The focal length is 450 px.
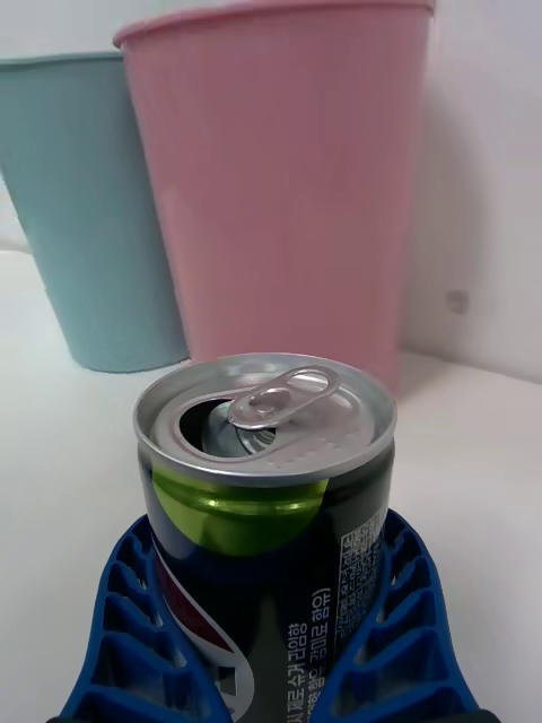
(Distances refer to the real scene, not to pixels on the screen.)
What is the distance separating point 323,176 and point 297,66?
0.147ft

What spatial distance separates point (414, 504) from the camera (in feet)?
0.760

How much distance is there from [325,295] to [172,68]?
4.87 inches

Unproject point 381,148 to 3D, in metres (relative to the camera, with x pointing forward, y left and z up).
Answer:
(0.205, -0.053, 0.101)

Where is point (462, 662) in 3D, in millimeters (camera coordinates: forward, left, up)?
(167, -75, -113)

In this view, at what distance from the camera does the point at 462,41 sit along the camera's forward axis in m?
0.255

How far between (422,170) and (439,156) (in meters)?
0.014

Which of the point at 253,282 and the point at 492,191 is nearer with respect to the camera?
the point at 253,282

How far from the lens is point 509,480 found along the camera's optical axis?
24.0cm

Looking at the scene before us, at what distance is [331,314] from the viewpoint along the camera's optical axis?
24.1 centimetres

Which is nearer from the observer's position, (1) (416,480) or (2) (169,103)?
(2) (169,103)

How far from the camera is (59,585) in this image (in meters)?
0.209

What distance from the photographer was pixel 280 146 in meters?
0.193

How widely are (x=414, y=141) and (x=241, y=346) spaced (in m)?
0.142

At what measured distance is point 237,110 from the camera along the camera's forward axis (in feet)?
0.610

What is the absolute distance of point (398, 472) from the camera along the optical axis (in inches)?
9.95

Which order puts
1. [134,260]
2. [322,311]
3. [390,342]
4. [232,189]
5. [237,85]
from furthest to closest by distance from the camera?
[134,260] > [390,342] > [322,311] > [232,189] > [237,85]

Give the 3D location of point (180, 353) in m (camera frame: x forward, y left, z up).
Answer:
(0.379, 0.073, 0.010)

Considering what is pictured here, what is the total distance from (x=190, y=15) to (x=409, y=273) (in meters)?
0.230

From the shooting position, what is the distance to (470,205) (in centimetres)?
29.2

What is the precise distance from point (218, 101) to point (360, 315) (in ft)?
0.416

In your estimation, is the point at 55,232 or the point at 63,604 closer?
the point at 63,604

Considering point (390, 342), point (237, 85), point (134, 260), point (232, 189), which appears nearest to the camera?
point (237, 85)
